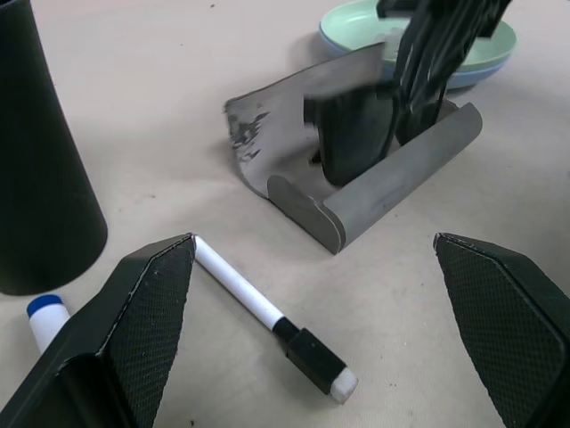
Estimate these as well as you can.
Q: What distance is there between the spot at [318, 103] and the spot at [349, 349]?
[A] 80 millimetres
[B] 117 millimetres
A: [B]
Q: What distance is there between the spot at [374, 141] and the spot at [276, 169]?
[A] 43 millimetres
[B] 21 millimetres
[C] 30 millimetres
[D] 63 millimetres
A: [D]
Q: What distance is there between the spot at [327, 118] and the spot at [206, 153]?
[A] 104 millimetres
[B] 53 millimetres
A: [A]
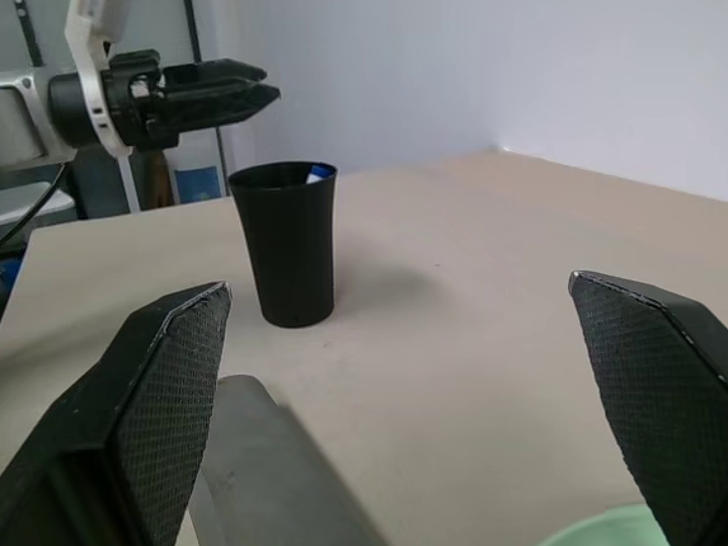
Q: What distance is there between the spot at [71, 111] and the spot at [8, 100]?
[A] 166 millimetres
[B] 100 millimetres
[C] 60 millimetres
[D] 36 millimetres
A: [D]
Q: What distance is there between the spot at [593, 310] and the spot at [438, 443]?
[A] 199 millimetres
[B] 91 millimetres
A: [A]
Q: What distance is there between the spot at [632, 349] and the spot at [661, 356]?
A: 8 millimetres
